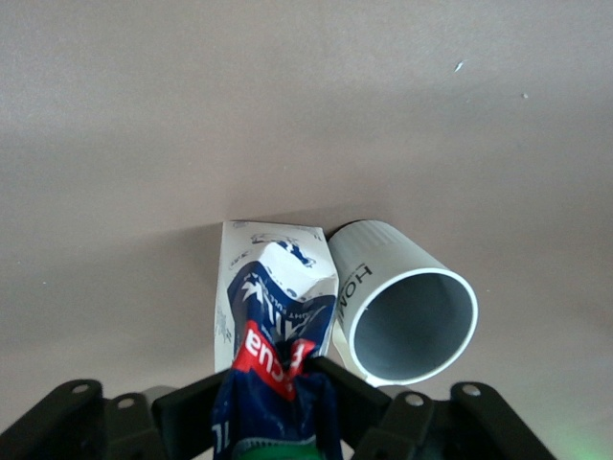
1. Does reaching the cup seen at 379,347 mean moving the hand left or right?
Right, I think.
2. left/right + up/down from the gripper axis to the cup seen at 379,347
Move the gripper 5.9 cm to the right and 2.5 cm down.
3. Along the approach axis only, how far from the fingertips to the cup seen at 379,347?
9.4 cm or so.
